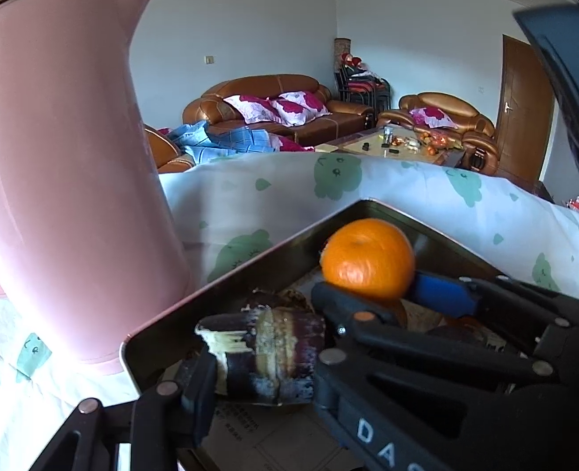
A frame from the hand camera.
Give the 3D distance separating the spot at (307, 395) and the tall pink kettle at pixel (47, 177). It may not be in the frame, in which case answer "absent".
139 millimetres.
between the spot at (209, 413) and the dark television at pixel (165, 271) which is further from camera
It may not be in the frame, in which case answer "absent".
absent
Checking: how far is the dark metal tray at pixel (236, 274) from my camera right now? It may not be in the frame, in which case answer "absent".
141 millimetres.
